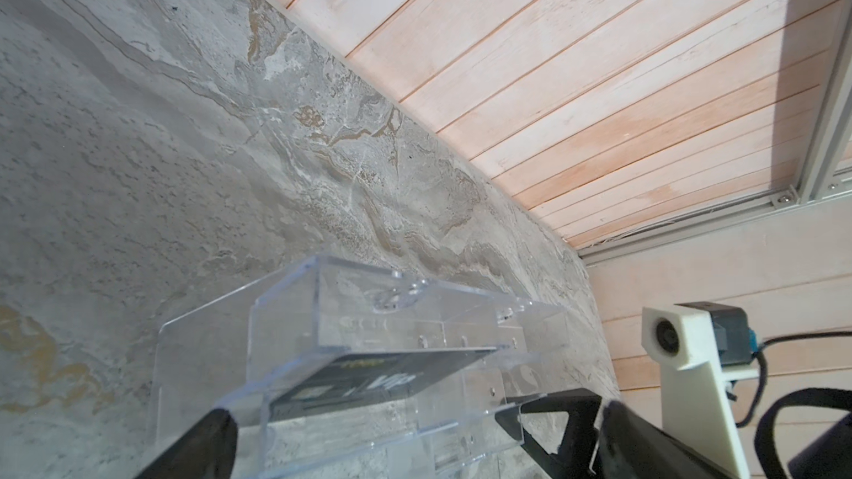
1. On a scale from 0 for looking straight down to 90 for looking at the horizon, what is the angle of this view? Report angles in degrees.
58°.
